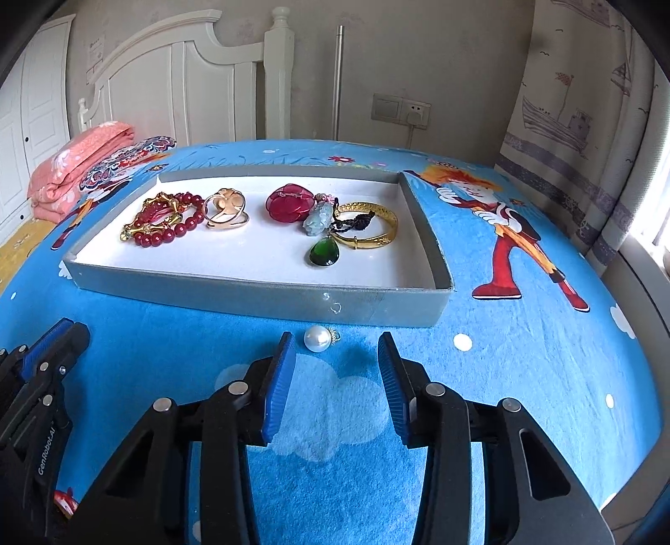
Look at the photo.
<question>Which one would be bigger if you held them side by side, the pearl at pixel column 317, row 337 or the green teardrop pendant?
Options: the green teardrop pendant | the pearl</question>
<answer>the green teardrop pendant</answer>
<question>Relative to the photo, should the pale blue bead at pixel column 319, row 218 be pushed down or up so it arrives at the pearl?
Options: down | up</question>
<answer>down</answer>
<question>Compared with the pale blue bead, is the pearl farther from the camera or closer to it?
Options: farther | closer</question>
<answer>closer</answer>
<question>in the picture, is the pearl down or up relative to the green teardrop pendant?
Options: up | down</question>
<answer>down</answer>
